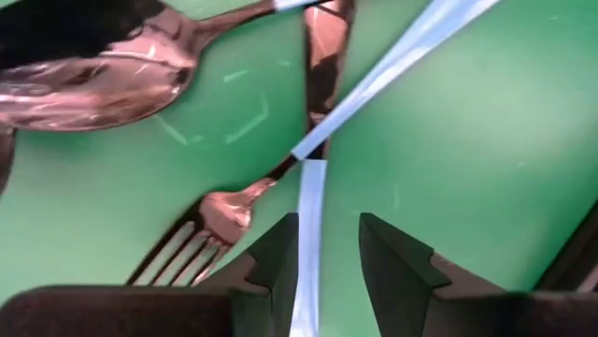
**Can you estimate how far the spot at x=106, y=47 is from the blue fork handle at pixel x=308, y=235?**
About 10.0 centimetres apart.

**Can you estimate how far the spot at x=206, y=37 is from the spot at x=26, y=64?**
About 5.1 centimetres apart.

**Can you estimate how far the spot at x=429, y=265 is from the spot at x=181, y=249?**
About 10.4 centimetres apart.

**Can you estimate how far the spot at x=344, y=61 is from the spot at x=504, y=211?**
About 10.2 centimetres apart.

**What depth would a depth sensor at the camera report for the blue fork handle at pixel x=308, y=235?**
I'd estimate 13.4 centimetres.

